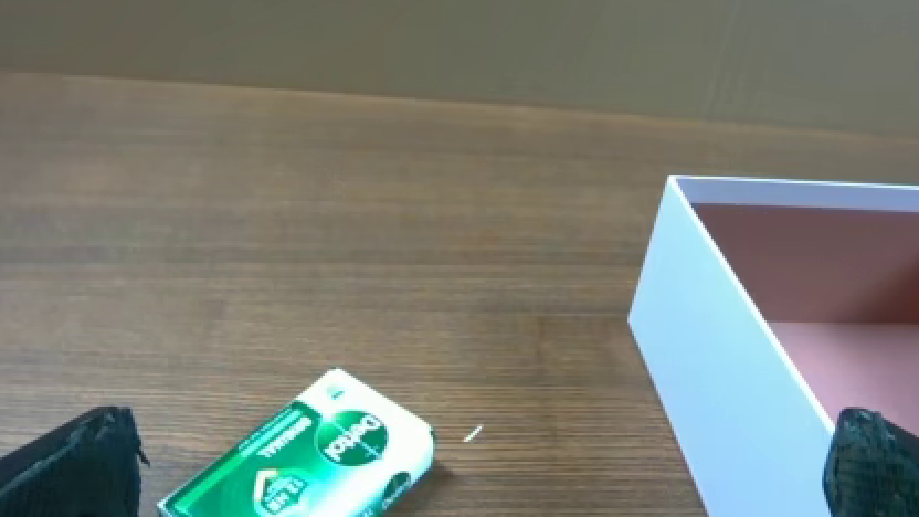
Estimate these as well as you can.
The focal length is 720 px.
planar fingertip move to the green soap carton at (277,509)	2.8 inches to the left; 5.2 inches down
fingertip plane to the green soap carton	3.9 inches
